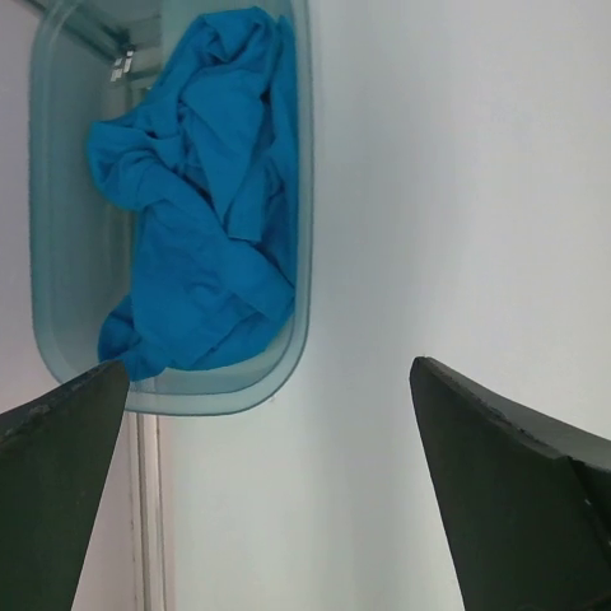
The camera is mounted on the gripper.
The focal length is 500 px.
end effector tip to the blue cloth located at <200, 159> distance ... 30 cm
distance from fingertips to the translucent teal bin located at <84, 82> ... 43 cm
